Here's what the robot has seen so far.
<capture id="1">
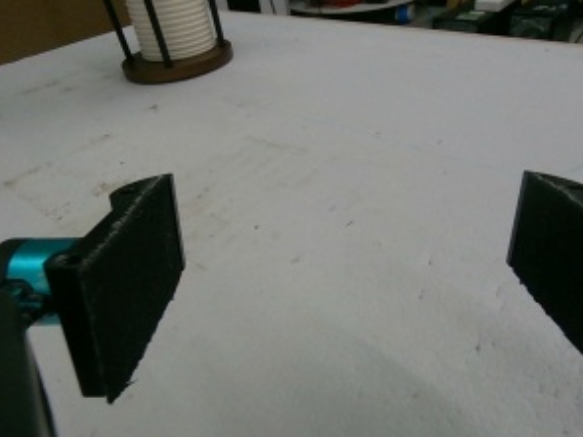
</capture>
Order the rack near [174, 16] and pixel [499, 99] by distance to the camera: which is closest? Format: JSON {"result": "pixel [499, 99]"}
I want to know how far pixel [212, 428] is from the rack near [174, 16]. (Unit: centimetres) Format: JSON {"result_cm": 35.6}
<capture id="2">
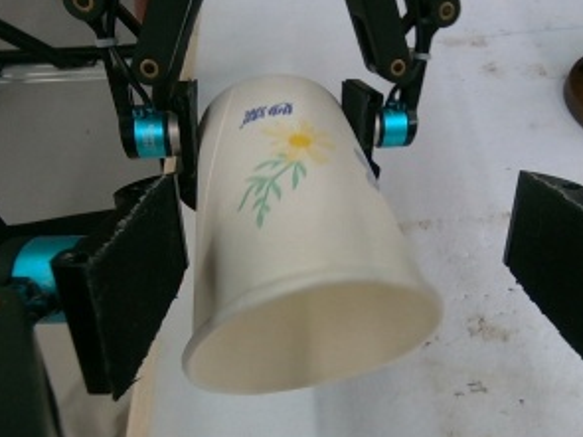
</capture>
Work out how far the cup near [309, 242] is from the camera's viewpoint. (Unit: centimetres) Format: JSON {"result_cm": 8.9}
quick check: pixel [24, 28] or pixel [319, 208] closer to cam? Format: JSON {"result": "pixel [319, 208]"}
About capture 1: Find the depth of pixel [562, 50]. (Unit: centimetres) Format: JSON {"result_cm": 32.6}
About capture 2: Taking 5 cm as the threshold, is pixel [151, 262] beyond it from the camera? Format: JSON {"result": true}
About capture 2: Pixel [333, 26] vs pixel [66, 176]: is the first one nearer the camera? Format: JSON {"result": true}
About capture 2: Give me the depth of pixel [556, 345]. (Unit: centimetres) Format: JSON {"result_cm": 21.2}
